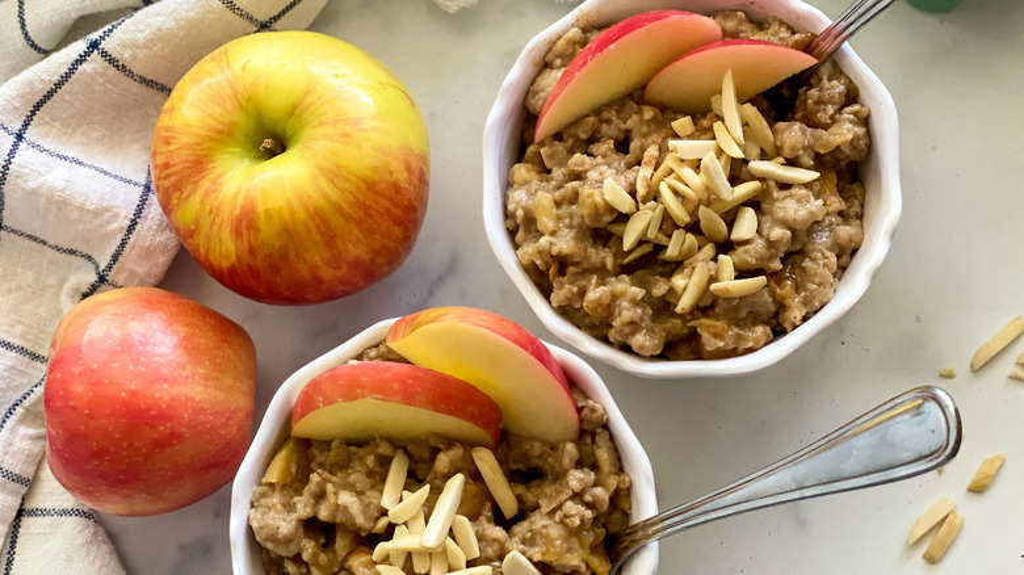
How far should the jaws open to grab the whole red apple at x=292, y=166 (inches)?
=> 3.3 inches
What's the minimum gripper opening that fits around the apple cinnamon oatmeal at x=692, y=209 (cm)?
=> 10.3 centimeters
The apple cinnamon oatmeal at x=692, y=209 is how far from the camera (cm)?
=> 42.1 centimeters
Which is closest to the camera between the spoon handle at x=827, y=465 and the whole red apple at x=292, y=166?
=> the spoon handle
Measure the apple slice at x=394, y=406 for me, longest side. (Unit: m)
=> 0.058 meters
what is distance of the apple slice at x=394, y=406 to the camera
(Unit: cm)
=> 40.9 centimeters
